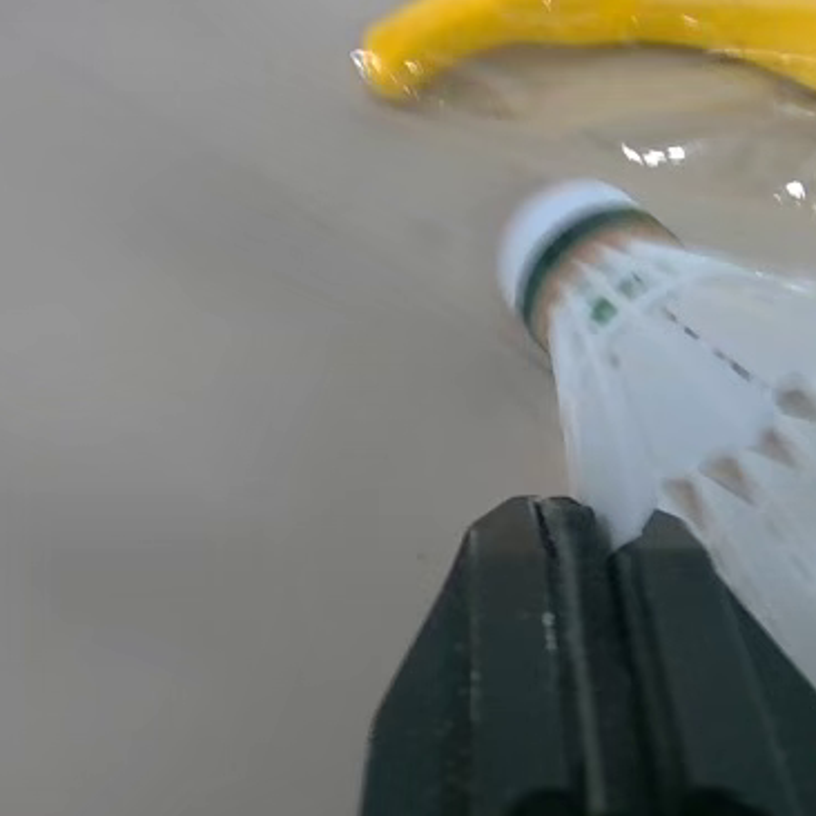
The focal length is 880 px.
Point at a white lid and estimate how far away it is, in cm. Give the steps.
Location: (549, 212)
Edges: (500, 275), (606, 183)
Span in pixels = √((606 − 500)² + (275 − 183)²) = 140 px
Actual span ≈ 2.4 cm
Depth = focal length × actual span / span in pixels = 880 × 2.4 / 140 = 15.1 cm
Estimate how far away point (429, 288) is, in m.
0.145
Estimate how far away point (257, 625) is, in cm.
10.4
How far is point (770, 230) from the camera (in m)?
0.170
